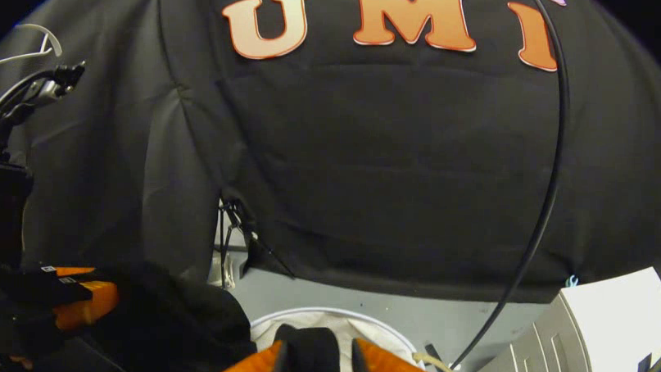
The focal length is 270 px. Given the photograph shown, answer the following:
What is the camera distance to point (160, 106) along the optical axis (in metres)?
0.765

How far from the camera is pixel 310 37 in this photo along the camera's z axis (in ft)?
2.257

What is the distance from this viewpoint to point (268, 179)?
0.973 meters

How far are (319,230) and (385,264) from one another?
31.0cm

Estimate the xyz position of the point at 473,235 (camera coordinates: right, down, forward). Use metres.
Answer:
(0.502, 0.178, 0.806)

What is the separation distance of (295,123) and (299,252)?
24.85 inches

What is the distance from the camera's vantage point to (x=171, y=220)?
0.897 m

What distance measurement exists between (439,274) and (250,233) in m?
0.813

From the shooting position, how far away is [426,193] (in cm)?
80.0

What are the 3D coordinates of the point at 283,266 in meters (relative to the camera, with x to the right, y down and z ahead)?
(-0.220, 0.429, 1.166)

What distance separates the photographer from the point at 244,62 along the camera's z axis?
0.777 metres

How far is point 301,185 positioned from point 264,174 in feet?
0.525

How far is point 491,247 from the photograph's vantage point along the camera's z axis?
799 millimetres

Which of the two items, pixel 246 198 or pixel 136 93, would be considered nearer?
pixel 136 93

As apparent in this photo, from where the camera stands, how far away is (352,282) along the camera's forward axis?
3.541 ft

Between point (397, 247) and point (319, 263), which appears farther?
point (319, 263)

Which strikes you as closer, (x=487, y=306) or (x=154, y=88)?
(x=154, y=88)

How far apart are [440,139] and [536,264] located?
75.9 centimetres

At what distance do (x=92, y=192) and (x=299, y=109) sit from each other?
2.768 ft

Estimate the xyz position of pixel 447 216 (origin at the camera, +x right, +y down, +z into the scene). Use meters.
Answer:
(0.393, 0.105, 0.810)

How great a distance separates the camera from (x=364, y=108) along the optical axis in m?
0.747
